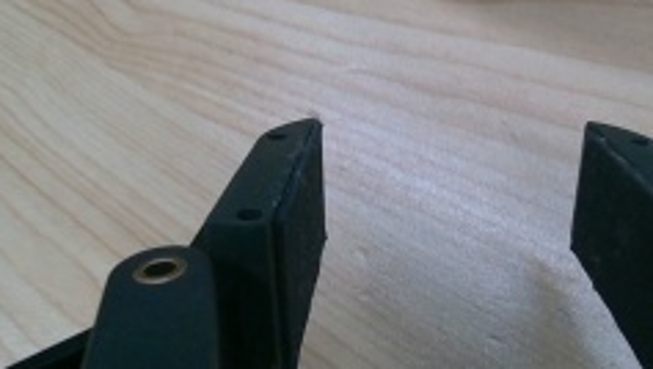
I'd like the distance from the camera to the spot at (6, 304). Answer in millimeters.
The depth is 134 millimeters.

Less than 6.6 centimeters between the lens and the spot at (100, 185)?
no

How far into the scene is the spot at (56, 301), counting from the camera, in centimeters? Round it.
The camera is 13 centimeters from the spot at (56, 301).

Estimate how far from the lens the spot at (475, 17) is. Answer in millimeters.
Depth: 150 millimeters.

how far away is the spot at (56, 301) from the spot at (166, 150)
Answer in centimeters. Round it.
Around 4 centimeters, point to point.

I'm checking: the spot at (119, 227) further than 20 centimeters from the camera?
no

